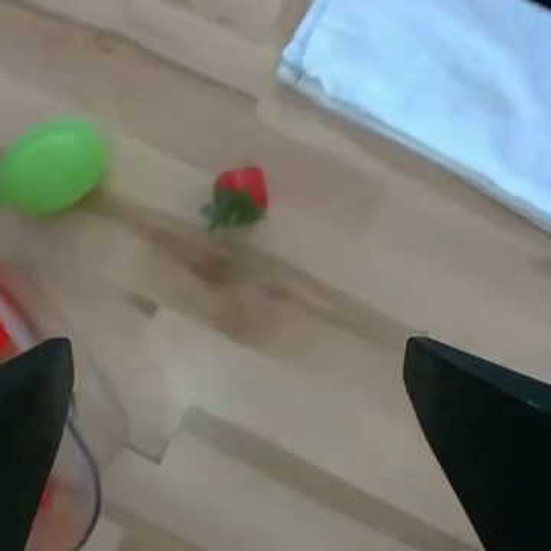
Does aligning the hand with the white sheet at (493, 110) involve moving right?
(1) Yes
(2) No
1
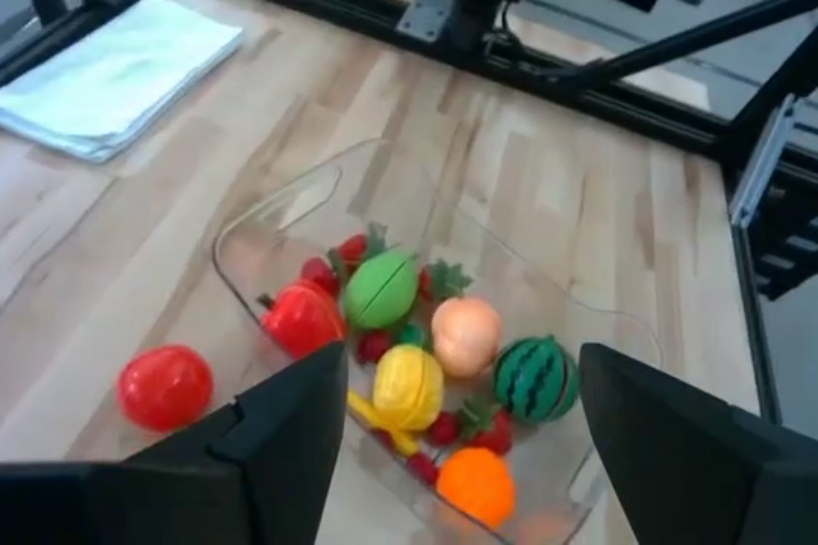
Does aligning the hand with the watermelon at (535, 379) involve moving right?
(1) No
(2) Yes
2
